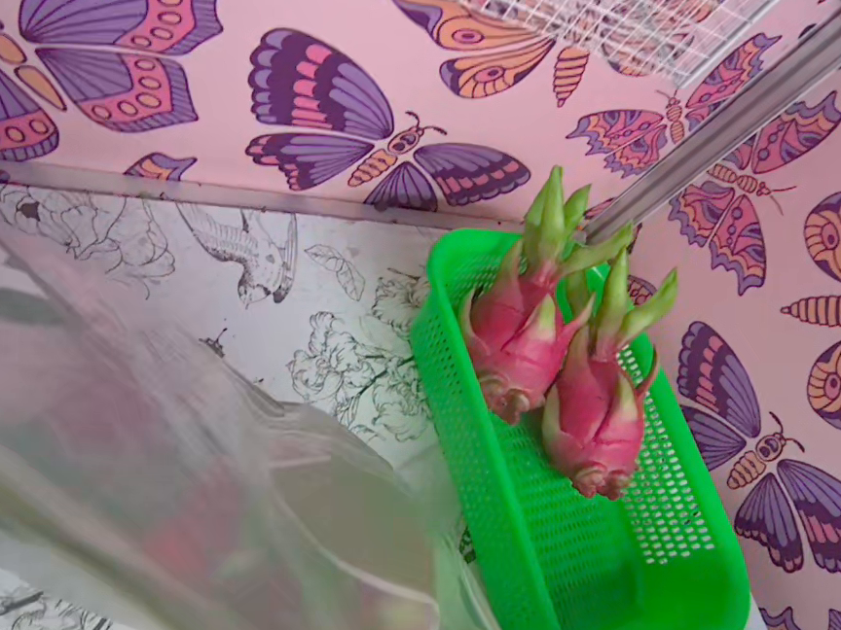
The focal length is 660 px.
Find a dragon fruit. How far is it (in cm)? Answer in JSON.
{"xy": [595, 408], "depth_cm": 58.8}
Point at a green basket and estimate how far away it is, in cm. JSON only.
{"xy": [614, 582], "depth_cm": 62.8}
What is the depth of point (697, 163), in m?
0.811
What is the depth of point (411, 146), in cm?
65.3
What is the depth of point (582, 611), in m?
0.594
